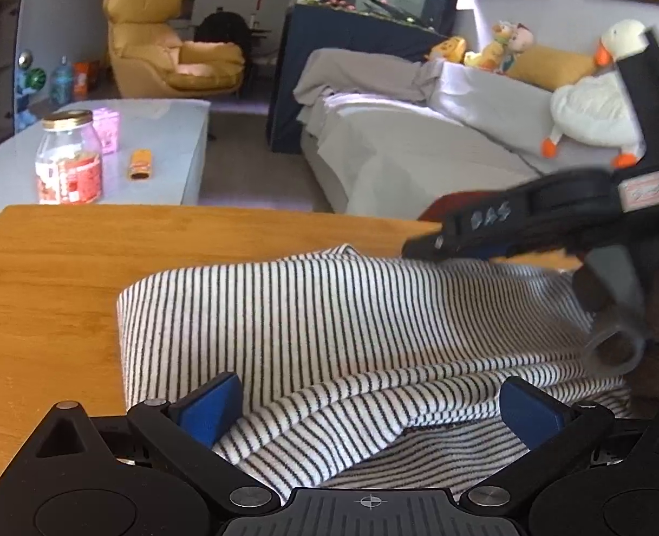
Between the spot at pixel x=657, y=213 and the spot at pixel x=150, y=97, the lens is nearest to the spot at pixel x=657, y=213.
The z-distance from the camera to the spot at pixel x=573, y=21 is 1.22 meters.
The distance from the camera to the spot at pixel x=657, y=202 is 0.12 meters.
